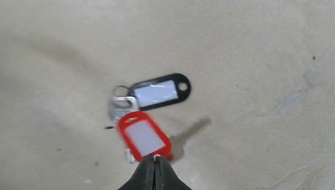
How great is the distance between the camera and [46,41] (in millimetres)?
226

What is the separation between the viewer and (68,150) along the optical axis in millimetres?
236

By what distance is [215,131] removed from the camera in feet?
0.73

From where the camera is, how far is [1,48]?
23.0 centimetres

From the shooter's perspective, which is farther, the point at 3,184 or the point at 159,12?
the point at 3,184

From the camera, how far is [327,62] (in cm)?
20.8

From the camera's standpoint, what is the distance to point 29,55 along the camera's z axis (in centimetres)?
22.9

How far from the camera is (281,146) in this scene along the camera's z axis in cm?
21.9

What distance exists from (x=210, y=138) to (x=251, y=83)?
5.0cm

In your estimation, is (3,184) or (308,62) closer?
(308,62)

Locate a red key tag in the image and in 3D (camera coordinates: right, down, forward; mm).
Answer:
[144, 135], at (-16, 27, 198)

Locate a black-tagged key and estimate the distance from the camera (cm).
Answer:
(159,91), 22.0 cm

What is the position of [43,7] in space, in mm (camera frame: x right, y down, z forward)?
(-94, -66, 222)

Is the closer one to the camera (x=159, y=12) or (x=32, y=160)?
(x=159, y=12)

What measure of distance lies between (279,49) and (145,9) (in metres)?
0.10

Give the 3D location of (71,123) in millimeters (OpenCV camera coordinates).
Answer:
(-76, 23, 233)

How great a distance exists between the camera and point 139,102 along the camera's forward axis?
0.22m

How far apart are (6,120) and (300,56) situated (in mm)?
232

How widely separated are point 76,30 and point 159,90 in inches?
3.03
